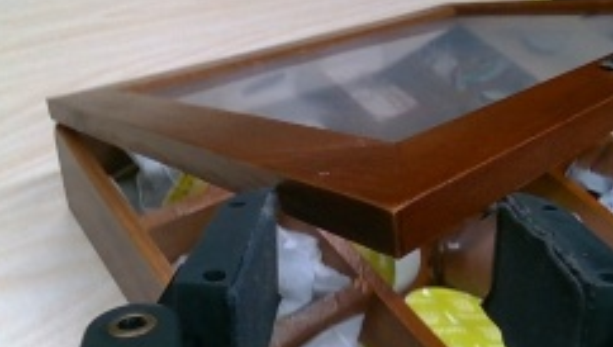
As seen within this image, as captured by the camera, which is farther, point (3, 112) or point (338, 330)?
point (3, 112)

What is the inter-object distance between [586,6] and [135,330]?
310 mm

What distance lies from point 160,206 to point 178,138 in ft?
0.24

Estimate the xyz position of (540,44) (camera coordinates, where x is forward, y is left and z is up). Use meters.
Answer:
(0.239, -0.103, 0.057)

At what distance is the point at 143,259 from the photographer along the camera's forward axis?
0.631 ft

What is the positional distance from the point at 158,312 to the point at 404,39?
25.9cm

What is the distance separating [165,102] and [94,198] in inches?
1.86

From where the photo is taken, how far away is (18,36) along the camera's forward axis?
357mm

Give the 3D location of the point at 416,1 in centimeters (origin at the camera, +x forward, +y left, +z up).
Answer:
(50.5, -10.1, 15.6)

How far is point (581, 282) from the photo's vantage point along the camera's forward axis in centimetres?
6.9

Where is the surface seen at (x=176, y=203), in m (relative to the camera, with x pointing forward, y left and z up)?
(0.214, 0.049, -0.012)

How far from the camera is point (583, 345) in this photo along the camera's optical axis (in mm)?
68

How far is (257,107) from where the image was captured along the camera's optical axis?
0.683 feet

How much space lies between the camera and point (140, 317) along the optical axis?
0.07m

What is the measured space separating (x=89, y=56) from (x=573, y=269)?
1.118ft

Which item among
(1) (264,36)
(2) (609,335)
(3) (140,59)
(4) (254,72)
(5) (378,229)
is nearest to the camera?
(2) (609,335)

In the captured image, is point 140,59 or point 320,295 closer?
point 320,295

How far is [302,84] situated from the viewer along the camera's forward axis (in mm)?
234

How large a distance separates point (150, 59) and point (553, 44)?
0.24m

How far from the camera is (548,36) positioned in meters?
0.25

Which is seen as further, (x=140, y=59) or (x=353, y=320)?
(x=140, y=59)

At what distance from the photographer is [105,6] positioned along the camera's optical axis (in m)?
0.40

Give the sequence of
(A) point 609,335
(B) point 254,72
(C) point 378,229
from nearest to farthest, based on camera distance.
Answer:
1. (A) point 609,335
2. (C) point 378,229
3. (B) point 254,72
